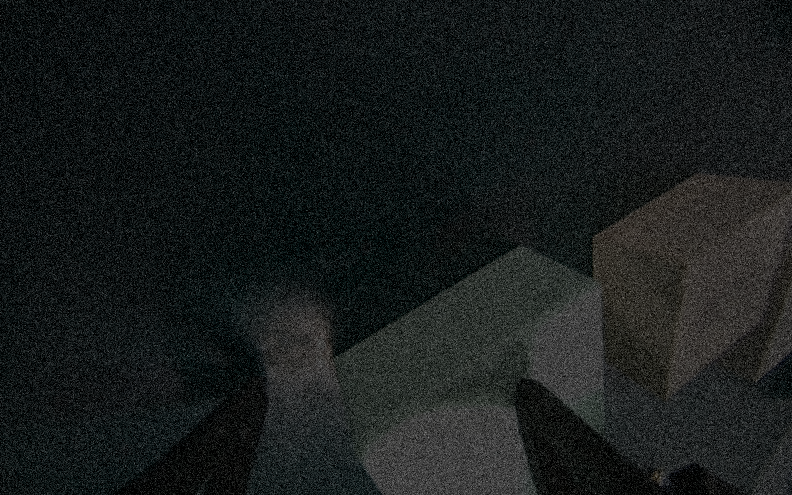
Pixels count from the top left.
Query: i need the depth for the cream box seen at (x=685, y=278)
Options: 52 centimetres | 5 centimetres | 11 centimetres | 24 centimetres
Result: 11 centimetres
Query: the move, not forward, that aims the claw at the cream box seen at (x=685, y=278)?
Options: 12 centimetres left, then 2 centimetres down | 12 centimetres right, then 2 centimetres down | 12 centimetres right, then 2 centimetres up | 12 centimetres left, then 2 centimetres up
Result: 12 centimetres right, then 2 centimetres up
